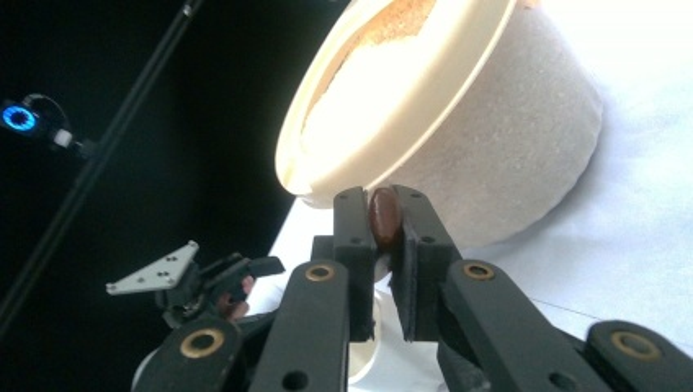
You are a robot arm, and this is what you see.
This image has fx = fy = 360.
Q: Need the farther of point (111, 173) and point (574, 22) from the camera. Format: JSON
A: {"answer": "point (111, 173)"}
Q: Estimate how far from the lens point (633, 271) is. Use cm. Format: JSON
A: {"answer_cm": 18.2}
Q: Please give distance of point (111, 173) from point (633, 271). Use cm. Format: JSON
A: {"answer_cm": 118.7}
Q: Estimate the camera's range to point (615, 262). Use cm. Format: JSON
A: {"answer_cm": 19.1}
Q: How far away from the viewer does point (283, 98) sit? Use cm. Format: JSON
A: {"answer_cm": 128.2}
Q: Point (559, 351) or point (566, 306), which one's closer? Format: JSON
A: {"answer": "point (559, 351)"}
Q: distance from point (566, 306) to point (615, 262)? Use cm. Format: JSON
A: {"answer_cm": 3.5}
